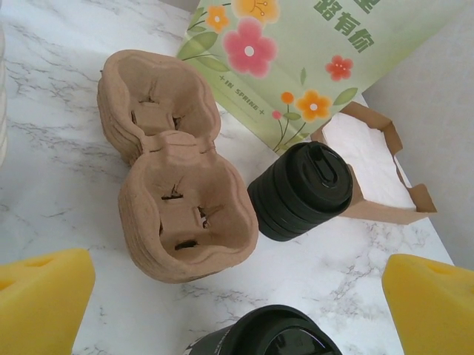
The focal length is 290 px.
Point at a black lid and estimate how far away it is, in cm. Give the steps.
Position in the image: (320, 177)
Opposite edges: (311, 142), (328, 212)
Span in pixels = sqrt((328 - 311)^2 + (212 - 142)^2) = 72 px
Real span ≈ 7.5 cm
Distance from the camera = focal length * real span / span in pixels = 290 * 7.5 / 72 = 30.2 cm
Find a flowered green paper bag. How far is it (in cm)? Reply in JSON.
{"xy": [284, 63], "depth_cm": 33.8}
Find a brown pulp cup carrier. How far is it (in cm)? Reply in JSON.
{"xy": [189, 225], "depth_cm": 26.5}
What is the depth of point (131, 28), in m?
0.400
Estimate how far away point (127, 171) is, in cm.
29.6
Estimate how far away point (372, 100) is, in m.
0.776
